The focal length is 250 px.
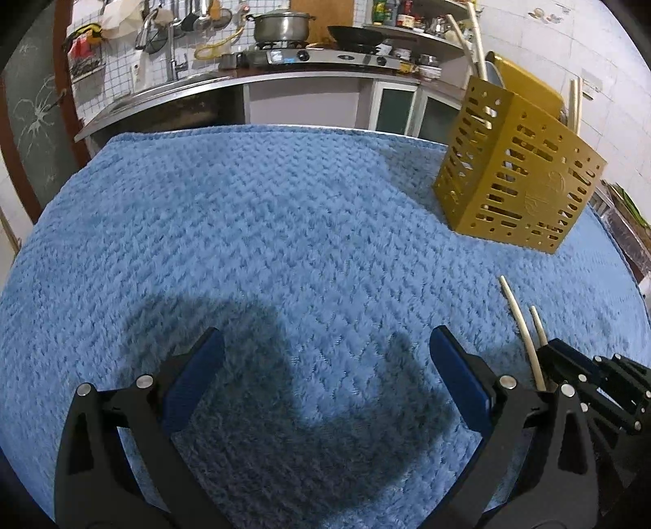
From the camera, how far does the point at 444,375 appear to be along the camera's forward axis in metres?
0.093

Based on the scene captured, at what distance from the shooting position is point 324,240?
0.175m

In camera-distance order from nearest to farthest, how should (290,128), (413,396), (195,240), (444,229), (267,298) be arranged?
(413,396) < (267,298) < (195,240) < (444,229) < (290,128)

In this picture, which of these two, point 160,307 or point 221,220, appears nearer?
point 160,307

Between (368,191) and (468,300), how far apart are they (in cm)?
12.7

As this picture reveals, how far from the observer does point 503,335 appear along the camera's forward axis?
5.28 inches

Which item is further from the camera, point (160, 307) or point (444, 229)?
point (444, 229)

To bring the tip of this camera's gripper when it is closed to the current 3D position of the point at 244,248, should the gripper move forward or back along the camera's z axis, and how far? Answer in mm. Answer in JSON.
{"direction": "forward", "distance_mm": 33}

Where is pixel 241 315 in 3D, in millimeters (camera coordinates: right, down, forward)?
(-47, 31, 133)

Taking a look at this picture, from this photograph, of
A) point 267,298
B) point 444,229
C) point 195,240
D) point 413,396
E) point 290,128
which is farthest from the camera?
point 290,128

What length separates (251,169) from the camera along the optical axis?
23.1 centimetres

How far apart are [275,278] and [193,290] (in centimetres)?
5.3

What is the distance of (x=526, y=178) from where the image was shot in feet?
0.474

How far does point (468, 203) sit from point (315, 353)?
0.524 ft

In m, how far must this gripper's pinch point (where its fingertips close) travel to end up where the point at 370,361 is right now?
0.032

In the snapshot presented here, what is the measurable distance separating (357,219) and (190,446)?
0.611ft

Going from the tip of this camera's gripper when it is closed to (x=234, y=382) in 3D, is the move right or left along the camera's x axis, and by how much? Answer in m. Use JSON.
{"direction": "left", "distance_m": 0.045}

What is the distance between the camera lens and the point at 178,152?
255 millimetres

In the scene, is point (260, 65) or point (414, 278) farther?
point (260, 65)

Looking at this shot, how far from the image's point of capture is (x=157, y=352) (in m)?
0.110

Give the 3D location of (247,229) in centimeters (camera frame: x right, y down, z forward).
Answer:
(-5.6, -2.2, 17.5)

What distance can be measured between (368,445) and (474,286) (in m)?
0.129

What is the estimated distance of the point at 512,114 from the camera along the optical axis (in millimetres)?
112

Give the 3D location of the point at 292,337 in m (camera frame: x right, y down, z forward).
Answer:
(-0.017, 0.041, 0.127)

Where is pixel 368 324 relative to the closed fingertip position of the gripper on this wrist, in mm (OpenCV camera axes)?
(25, 2, 6)

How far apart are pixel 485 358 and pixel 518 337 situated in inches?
1.57

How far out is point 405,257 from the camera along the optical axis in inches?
6.75
